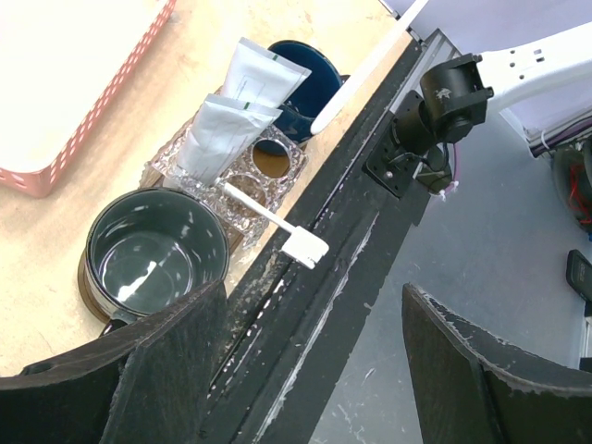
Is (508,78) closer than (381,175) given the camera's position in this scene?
Yes

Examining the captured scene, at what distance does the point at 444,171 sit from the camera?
0.57 m

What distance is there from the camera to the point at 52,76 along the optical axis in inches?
15.41

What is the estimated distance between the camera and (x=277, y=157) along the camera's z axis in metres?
0.36

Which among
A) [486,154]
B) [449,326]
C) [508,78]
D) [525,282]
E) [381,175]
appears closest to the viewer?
[449,326]

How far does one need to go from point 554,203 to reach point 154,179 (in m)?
0.74

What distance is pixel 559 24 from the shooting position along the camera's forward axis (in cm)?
62.1

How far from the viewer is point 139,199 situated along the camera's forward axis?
28.4 centimetres

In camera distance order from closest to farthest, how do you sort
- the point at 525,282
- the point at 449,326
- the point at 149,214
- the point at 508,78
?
the point at 449,326
the point at 149,214
the point at 508,78
the point at 525,282

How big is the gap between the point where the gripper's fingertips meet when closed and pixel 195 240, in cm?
19.0

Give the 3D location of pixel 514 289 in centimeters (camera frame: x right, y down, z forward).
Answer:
(34.4, 10.5, 59.5)

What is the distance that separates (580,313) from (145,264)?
71.3 cm

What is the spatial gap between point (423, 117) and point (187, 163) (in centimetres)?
34.1

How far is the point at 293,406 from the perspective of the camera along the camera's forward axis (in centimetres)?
38.8

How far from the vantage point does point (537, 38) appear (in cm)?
65.4

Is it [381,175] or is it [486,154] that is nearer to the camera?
[381,175]

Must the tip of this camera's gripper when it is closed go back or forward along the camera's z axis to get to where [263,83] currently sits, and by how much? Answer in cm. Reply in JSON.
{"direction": "forward", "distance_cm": 12.7}

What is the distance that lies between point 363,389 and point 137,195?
1.004ft

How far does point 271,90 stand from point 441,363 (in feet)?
0.76

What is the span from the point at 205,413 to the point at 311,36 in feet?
1.63

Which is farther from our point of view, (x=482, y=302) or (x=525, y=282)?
(x=525, y=282)

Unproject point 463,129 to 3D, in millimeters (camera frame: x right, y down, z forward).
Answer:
(206, -113, 472)

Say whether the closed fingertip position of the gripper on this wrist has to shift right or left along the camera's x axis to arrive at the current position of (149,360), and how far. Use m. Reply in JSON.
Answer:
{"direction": "left", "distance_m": 0.038}

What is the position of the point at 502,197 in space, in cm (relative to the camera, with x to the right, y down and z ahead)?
(35.7, -4.2, 65.7)

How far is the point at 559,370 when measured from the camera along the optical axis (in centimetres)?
6.7

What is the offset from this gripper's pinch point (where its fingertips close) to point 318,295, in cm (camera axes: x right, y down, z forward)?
(1.9, 5.6, 29.4)

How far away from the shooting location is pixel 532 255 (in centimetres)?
64.4
